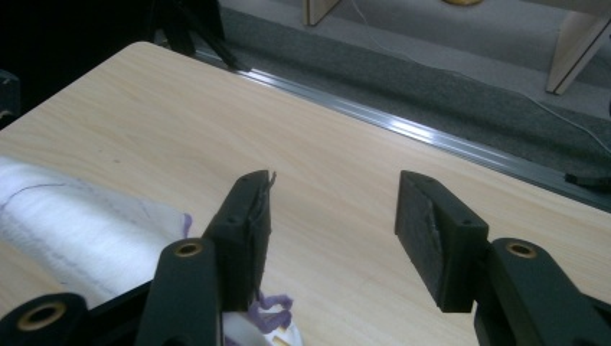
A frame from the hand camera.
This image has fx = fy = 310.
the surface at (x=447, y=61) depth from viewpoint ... 1.43 m.
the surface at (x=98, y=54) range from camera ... 1.15 m.
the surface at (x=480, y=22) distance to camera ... 1.59 m.
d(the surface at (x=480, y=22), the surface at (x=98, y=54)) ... 1.75 m.
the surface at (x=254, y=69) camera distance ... 1.45 m.
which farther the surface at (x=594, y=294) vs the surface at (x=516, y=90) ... The surface at (x=516, y=90).
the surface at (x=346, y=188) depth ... 0.35 m.
